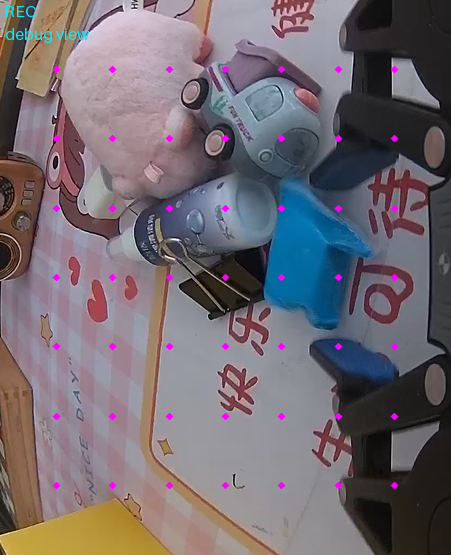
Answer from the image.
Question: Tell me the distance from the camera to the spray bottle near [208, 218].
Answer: Estimated at 0.168 m.

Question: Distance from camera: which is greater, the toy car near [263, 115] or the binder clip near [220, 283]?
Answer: The binder clip.

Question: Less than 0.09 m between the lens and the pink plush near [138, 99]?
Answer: Nope

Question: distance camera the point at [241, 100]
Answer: It's 0.147 m away.

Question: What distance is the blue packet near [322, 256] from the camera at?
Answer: I'd estimate 0.130 m.

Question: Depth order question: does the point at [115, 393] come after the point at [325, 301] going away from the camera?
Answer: Yep

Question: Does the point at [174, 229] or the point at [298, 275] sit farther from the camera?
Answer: The point at [174, 229] lies farther out.

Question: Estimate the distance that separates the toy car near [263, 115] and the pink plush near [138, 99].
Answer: It comes to 0.060 m.

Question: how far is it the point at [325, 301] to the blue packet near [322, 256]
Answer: It's about 0.020 m.

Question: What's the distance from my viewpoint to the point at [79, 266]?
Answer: 0.327 m.

